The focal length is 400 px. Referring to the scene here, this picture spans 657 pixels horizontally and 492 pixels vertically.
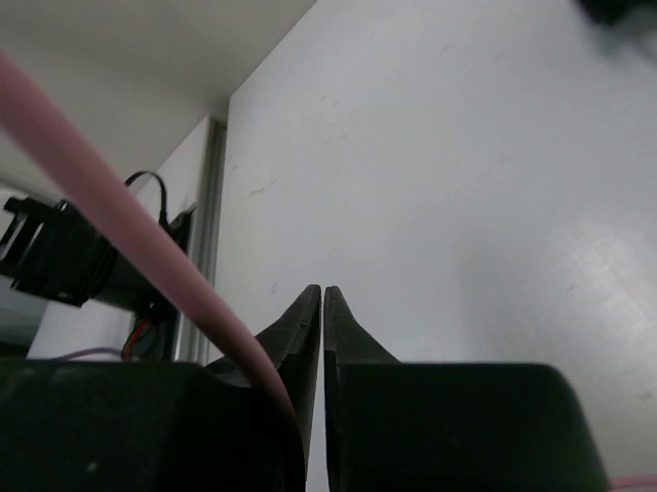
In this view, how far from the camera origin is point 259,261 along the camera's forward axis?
33.4 cm

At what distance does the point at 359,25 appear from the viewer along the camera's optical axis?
0.39m

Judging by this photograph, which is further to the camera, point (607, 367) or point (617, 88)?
point (617, 88)

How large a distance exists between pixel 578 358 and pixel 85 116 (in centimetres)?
67.0

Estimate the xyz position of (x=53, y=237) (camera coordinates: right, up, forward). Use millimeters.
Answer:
(-242, 5, 340)

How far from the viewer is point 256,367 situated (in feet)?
0.22

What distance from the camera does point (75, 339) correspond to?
613 mm

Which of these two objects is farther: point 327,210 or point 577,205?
point 327,210

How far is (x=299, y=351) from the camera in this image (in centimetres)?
8.6

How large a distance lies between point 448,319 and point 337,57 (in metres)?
0.31

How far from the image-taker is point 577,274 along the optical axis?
159 mm

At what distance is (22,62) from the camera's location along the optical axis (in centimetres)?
51.3

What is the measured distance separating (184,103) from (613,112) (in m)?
0.56

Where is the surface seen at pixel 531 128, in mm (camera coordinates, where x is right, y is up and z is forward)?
(98, 58, 203)

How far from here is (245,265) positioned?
0.35m

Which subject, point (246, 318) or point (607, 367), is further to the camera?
point (246, 318)

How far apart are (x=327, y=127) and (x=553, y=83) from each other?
188 millimetres
